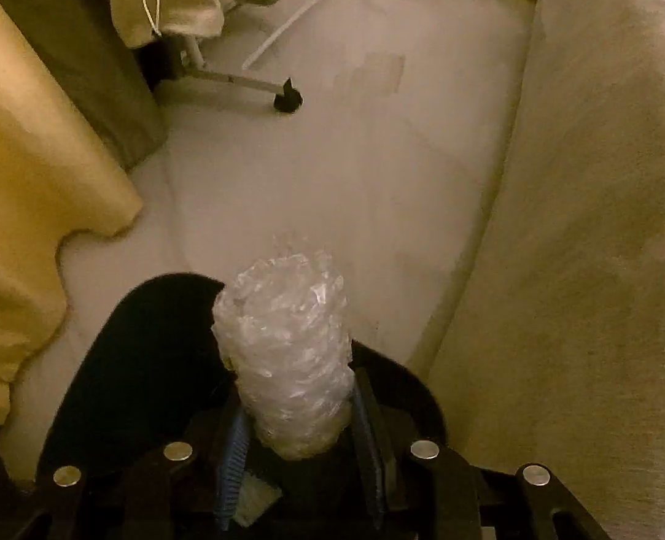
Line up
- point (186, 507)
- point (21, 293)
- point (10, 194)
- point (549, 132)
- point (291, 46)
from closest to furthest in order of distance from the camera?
point (186, 507)
point (549, 132)
point (10, 194)
point (21, 293)
point (291, 46)

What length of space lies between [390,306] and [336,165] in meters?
0.241

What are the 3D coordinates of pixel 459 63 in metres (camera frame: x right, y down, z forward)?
(0.277, -0.437, 0.683)

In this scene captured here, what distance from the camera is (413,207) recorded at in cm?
55.0

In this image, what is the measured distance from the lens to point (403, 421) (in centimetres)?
9.1

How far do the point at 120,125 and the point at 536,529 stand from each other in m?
0.685

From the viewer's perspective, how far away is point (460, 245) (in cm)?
52.4

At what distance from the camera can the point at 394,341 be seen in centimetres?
47.7

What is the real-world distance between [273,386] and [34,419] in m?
0.646

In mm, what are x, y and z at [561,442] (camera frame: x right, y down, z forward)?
(84, 61, 108)

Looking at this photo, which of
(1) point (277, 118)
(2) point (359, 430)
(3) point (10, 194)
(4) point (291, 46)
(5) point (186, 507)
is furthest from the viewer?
(4) point (291, 46)

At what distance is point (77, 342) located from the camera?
1.612 ft

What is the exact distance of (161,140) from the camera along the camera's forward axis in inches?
24.34

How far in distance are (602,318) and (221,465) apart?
14.4 centimetres

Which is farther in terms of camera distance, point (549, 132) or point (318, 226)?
point (318, 226)

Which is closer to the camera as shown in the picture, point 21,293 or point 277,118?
point 21,293

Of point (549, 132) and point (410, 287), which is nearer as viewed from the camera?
point (549, 132)

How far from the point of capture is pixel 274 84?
23.07 inches

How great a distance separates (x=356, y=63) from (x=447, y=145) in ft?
0.873

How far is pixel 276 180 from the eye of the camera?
577 mm

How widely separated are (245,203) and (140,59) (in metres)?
0.369

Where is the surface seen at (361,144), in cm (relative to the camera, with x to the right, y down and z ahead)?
(5.1, -20.7, 59.9)

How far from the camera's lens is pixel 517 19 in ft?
2.530
